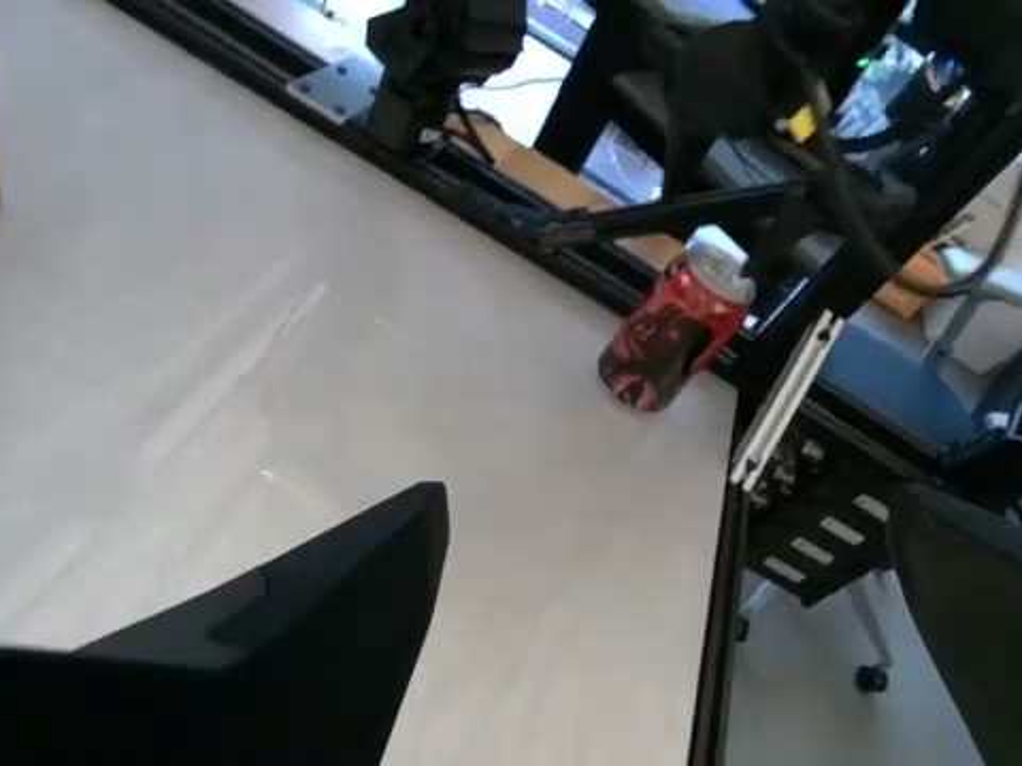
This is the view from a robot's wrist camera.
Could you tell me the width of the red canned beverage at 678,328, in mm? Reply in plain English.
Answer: To fit around the red canned beverage at 678,328, the fingers should spread 60 mm.
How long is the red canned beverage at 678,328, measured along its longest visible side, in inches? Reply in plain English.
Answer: The object referred to as the red canned beverage at 678,328 is roughly 5.1 in long.
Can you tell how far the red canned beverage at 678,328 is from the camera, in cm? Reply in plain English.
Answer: Looking through the camera, the red canned beverage at 678,328 is about 46.3 cm away.
